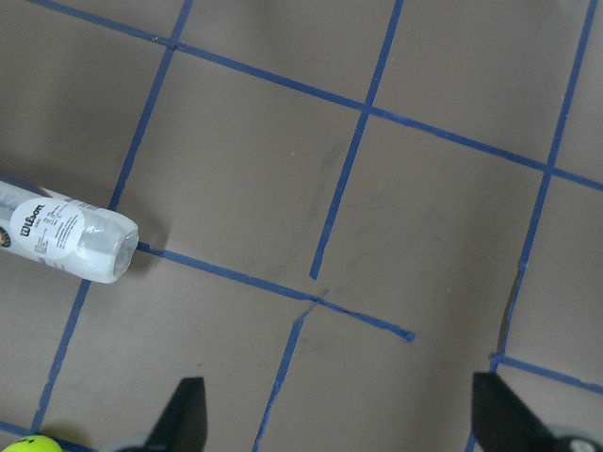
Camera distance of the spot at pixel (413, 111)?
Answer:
~20.8 in
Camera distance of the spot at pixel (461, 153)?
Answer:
~20.8 in
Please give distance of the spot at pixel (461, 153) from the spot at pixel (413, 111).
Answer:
~3.0 in
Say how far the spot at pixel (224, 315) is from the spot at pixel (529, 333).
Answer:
~14.3 in
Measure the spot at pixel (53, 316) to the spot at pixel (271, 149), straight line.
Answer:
~12.4 in
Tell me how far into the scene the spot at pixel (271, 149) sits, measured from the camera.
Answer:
~20.3 in
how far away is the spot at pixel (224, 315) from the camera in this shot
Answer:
~19.9 in
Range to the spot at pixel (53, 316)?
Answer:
~19.4 in
